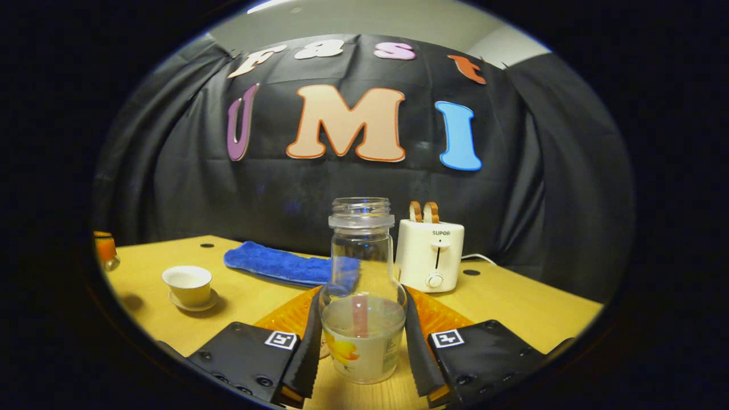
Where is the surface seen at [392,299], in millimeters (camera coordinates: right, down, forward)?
(18, 69, 109)

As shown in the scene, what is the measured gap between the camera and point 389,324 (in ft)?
0.324

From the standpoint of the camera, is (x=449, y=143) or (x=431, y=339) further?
(x=449, y=143)

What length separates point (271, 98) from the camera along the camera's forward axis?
525 millimetres

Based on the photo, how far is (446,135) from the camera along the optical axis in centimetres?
55.8

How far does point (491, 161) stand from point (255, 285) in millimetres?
874

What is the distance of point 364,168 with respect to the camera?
0.571 m

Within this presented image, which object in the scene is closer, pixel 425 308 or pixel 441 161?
pixel 425 308

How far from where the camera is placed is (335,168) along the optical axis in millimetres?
571

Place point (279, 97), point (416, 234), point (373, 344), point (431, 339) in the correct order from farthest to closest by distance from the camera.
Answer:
1. point (279, 97)
2. point (416, 234)
3. point (373, 344)
4. point (431, 339)

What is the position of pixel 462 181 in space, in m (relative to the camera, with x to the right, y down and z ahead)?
(0.340, -0.112, 0.567)

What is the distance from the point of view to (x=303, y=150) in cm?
55.8

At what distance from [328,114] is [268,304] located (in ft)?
2.144

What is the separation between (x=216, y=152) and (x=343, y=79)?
0.652m

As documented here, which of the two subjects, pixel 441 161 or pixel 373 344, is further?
pixel 441 161

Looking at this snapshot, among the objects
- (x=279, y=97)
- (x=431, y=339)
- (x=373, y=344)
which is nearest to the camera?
(x=431, y=339)

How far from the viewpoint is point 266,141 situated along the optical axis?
0.537 metres

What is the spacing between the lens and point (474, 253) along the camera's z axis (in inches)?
23.47

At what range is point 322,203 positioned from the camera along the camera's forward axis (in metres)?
0.583

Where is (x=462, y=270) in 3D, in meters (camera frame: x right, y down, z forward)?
(0.320, 0.228, 0.509)

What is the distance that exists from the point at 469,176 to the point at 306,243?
25.15 inches

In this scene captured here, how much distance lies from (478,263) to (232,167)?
1.067m

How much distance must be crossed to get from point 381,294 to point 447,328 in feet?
0.167
